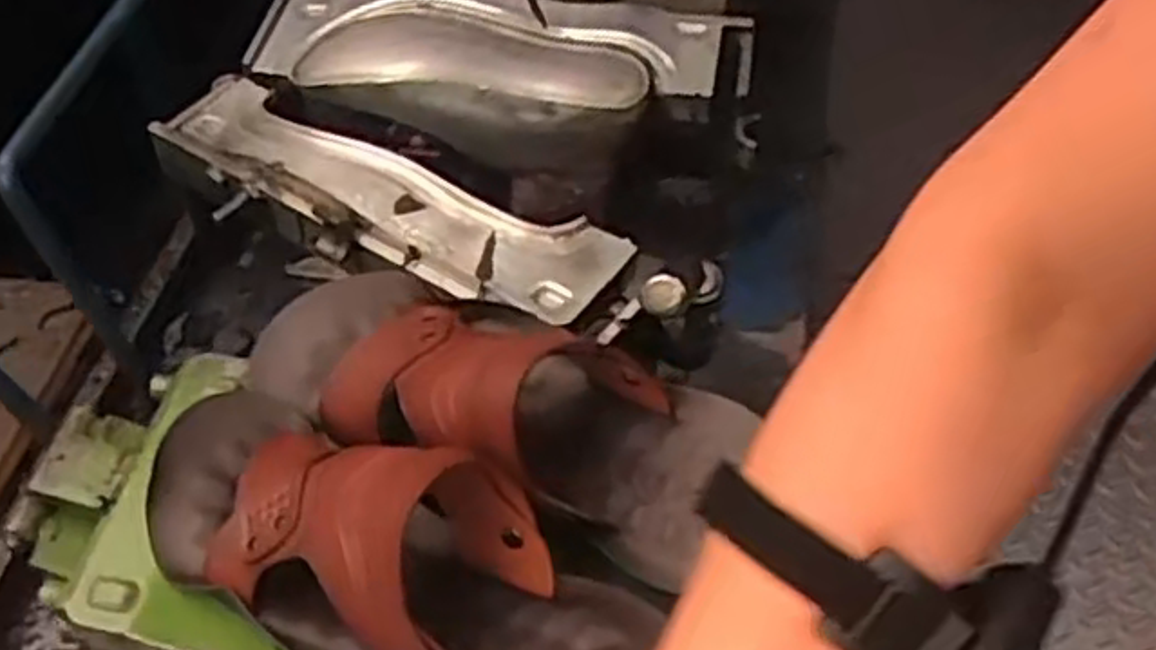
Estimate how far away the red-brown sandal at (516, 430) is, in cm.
56.3
